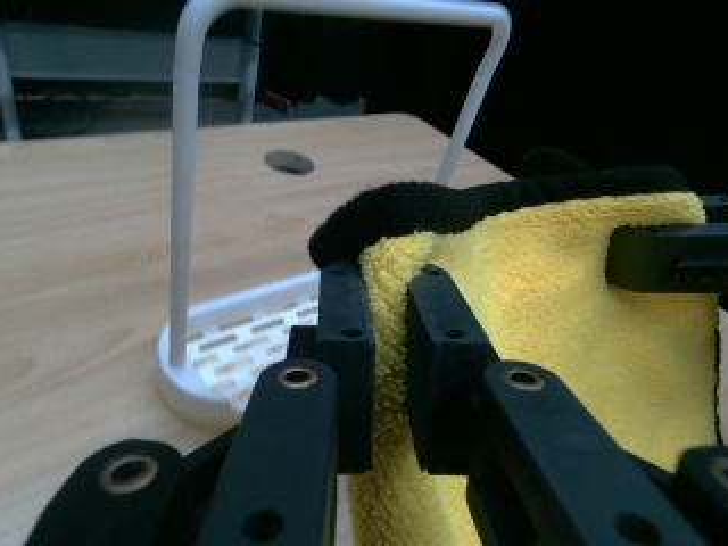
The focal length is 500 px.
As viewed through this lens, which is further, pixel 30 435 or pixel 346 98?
pixel 346 98

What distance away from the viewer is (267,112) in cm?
220.0

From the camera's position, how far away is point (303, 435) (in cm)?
6.0

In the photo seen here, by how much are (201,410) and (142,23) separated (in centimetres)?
190.3

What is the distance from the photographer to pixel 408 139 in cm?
59.7

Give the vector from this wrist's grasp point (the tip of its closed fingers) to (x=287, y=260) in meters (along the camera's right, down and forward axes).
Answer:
(-0.058, -0.017, 0.242)

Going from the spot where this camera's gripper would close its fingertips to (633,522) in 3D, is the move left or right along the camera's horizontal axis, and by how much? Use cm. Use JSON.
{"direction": "right", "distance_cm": 2.4}

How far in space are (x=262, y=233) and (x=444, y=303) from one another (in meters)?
0.303

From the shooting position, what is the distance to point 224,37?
5.297 feet

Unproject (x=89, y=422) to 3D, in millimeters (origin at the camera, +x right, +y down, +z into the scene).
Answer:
(-128, 70, 222)

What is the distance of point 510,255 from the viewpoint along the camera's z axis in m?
0.159

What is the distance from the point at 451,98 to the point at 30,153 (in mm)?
1204

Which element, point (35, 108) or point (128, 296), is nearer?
point (128, 296)

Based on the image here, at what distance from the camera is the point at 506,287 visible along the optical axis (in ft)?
0.530

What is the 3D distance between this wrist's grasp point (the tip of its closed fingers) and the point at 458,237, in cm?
3.4

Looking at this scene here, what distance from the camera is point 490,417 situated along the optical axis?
0.227ft

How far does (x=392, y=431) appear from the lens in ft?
0.301

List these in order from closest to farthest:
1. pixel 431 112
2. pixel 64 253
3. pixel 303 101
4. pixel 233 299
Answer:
pixel 233 299
pixel 64 253
pixel 431 112
pixel 303 101

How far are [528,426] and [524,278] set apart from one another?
0.352 ft

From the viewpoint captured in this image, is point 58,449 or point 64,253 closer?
point 58,449

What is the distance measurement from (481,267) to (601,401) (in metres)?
0.077

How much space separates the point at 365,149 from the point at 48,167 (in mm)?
309

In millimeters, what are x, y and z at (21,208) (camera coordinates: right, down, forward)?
(-236, -45, 325)

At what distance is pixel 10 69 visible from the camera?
1.287m

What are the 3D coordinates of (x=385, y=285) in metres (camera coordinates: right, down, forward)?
(0.004, 0.002, 0.099)

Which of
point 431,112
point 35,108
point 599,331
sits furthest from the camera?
point 35,108

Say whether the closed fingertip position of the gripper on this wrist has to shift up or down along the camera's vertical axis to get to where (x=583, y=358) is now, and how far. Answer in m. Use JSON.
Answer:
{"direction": "down", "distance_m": 0.022}
